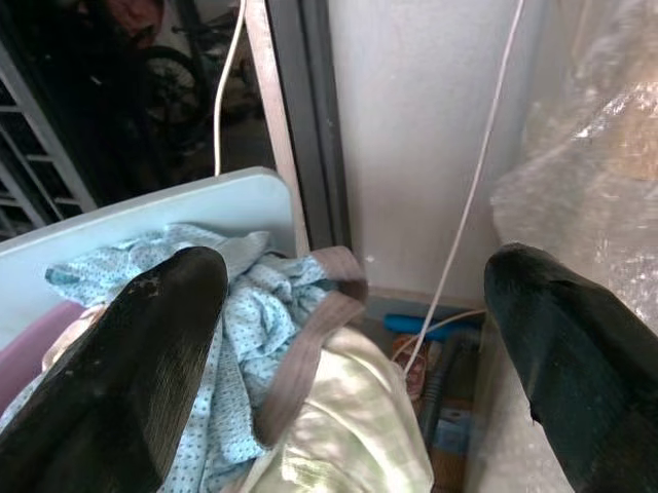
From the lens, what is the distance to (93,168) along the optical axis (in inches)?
40.47

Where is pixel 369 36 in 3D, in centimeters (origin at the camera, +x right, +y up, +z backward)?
(6.2, 34.8, -68.7)

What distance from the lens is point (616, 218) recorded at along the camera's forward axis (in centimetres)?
19.0

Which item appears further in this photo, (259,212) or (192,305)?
(259,212)

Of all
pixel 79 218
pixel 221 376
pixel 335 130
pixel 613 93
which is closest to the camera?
pixel 613 93

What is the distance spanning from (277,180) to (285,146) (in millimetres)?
399

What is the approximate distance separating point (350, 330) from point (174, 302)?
0.259 m

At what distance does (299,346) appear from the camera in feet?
1.043

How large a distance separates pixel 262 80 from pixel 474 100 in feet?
1.272

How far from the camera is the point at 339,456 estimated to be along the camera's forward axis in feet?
0.843

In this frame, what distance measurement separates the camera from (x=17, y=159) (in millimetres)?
991

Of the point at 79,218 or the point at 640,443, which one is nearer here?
the point at 640,443

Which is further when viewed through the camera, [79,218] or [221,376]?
[79,218]

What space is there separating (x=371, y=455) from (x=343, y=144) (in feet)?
2.110

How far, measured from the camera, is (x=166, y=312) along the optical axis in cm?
7.0

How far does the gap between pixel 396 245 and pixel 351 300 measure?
58.7cm

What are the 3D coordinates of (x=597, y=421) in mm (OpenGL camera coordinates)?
(40, -27, -62)

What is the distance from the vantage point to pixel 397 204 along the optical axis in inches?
34.04

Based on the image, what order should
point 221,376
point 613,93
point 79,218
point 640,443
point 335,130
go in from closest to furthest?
point 640,443 < point 613,93 < point 221,376 < point 79,218 < point 335,130

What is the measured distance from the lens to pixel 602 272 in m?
0.208

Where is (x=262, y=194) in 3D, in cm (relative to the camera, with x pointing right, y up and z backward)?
(-7.6, 5.7, -46.0)

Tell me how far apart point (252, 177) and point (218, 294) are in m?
0.364

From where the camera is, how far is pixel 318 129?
0.765 m
